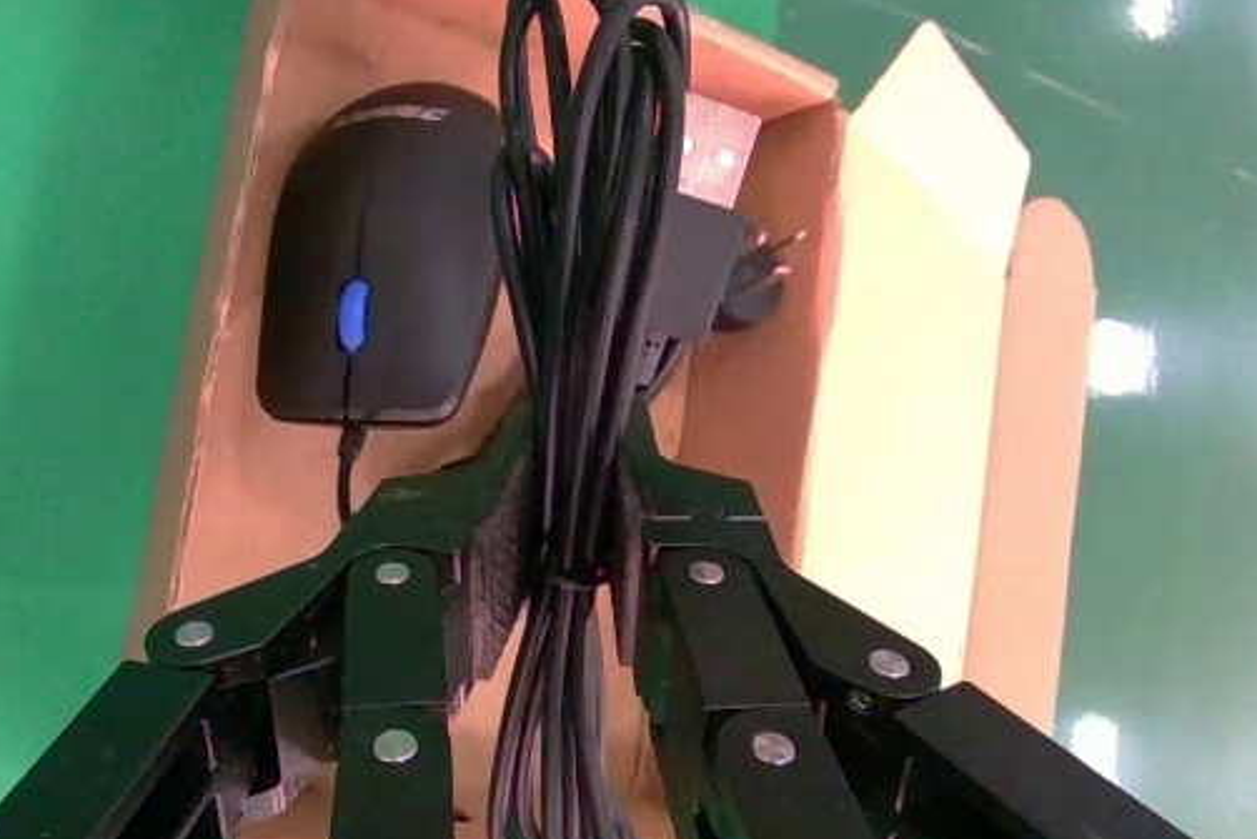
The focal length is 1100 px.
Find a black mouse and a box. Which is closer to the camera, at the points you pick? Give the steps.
Black mouse: at (386, 259), depth: about 27.8 cm
Box: at (830, 404), depth: about 36.4 cm
Comparison: 27.8 < 36.4
Closer to the camera: black mouse
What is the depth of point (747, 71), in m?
0.342
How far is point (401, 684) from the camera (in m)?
0.095
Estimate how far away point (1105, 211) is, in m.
0.532
